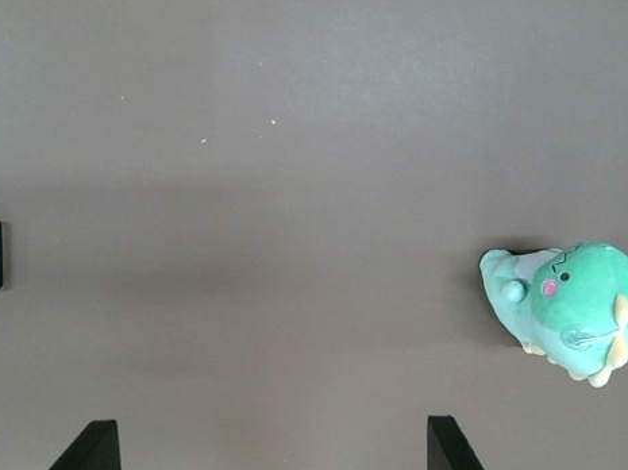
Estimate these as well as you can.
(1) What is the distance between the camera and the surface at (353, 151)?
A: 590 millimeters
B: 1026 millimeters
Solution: A: 590 millimeters
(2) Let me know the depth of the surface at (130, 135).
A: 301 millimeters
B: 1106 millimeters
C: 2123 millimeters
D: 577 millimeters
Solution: D: 577 millimeters
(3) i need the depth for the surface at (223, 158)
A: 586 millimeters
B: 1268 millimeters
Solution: A: 586 millimeters
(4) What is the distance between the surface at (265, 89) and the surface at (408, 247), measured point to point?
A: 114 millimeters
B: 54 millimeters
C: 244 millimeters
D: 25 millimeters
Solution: C: 244 millimeters
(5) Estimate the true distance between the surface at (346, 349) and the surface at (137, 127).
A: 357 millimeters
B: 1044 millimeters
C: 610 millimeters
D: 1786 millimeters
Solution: A: 357 millimeters
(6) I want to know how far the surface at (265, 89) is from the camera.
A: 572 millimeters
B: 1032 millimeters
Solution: A: 572 millimeters
